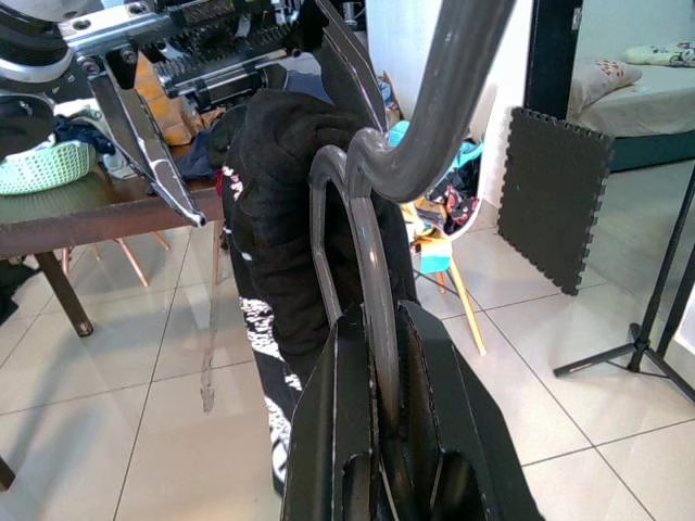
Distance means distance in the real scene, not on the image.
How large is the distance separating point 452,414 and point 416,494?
15 millimetres

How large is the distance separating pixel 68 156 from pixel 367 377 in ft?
3.030

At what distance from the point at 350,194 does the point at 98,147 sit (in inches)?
37.24

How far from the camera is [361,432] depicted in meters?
0.068

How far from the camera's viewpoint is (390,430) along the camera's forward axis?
7.8 cm

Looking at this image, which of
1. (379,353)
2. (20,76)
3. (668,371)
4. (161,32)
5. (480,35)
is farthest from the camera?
(668,371)

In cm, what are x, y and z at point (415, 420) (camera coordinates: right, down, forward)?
(1.2, 2.8, 7.3)

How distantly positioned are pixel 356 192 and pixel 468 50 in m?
0.032

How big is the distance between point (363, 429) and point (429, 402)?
0.038ft

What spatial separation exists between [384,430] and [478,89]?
0.189ft

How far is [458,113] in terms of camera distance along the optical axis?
0.060 meters

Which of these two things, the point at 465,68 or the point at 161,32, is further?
the point at 161,32

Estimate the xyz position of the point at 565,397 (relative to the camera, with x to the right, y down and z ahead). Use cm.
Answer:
(55.4, 36.7, 111.0)

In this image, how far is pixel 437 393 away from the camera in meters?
0.070

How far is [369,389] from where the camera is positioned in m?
0.075

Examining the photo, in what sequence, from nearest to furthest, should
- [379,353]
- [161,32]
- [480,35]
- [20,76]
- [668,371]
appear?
1. [480,35]
2. [379,353]
3. [161,32]
4. [20,76]
5. [668,371]

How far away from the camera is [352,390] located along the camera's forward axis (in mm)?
75

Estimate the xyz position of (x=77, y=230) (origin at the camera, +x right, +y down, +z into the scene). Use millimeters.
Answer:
(-421, -34, 692)

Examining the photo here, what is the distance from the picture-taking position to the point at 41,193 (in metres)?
0.796

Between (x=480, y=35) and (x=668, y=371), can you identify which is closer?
(x=480, y=35)

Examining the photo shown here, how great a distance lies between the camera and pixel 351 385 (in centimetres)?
7.6

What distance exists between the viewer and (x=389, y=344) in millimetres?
81
